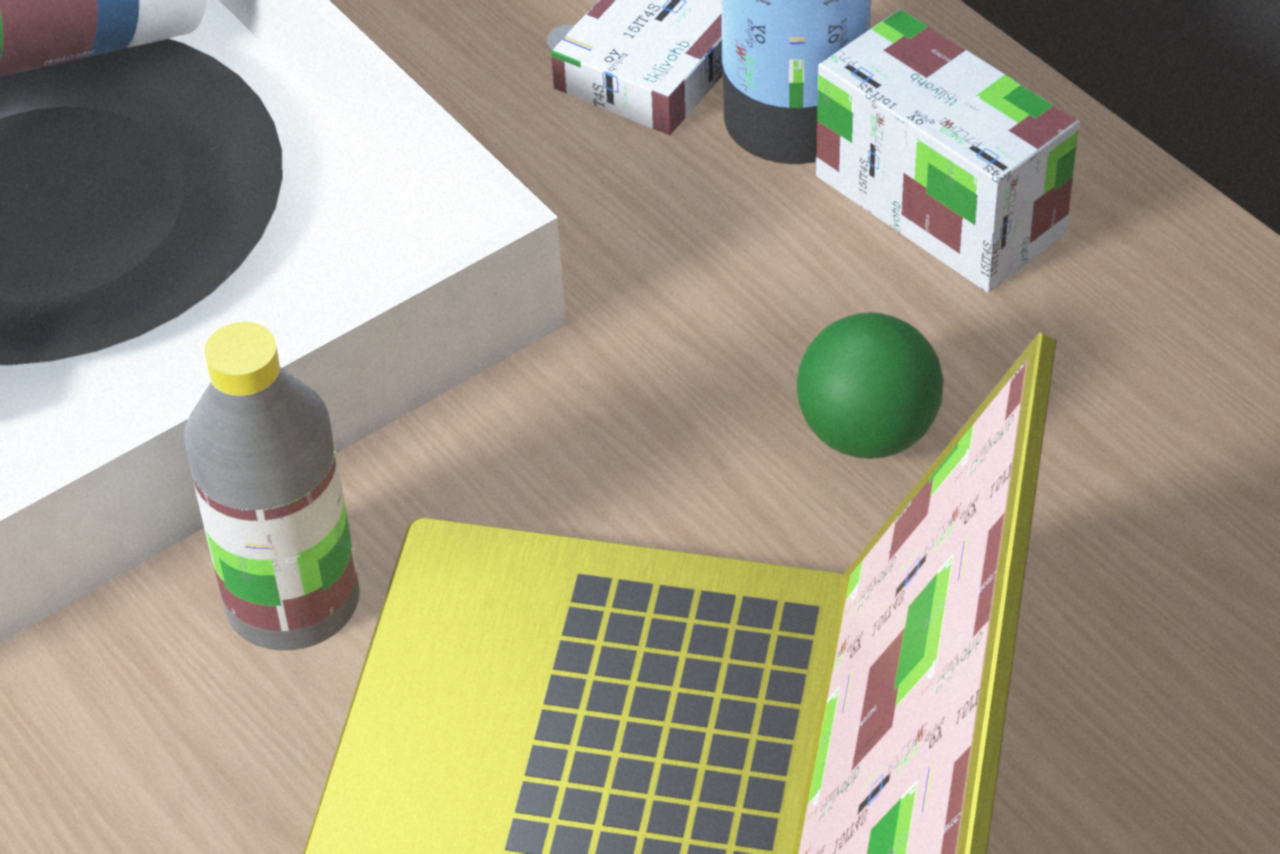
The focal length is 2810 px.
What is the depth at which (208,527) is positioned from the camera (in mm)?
1224

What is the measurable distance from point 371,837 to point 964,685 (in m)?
0.29

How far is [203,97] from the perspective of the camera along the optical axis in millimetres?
1492

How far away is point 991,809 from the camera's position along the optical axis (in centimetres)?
98.7

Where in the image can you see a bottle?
[270,495]

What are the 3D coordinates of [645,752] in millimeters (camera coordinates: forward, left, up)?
(1211, -2, -140)

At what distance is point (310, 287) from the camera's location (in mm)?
1414

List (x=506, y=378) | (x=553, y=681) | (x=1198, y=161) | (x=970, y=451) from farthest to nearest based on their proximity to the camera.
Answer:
(x=1198, y=161) → (x=506, y=378) → (x=553, y=681) → (x=970, y=451)

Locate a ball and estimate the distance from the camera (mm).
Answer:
[870, 385], 1282 mm

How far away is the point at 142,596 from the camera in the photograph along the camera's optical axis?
1293 mm

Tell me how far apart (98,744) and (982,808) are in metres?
0.44

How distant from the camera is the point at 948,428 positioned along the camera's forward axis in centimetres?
134.3

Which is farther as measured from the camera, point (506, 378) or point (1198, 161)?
point (1198, 161)

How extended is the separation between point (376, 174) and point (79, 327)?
0.594ft

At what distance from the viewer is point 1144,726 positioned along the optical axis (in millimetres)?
1227

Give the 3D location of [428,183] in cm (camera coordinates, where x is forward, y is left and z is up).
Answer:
(143.3, 10.8, 12.4)

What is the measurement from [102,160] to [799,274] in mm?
373

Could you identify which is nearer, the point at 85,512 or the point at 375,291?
the point at 85,512

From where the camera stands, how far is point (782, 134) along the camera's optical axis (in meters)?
1.45
